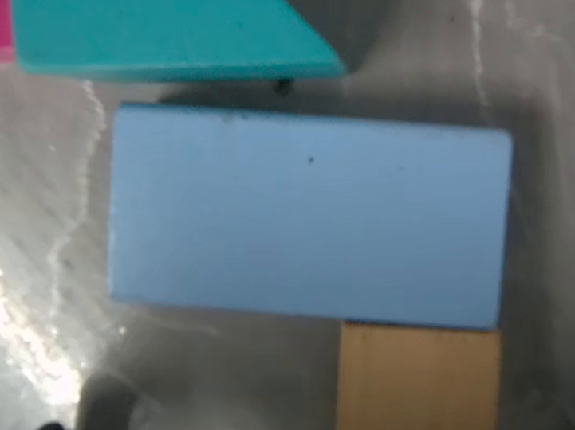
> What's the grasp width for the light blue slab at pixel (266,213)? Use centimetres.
Roughly 2.7 cm.
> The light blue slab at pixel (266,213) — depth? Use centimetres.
Looks like 7.9 cm.
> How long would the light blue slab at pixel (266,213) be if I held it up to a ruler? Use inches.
Somewhere around 2.3 in.
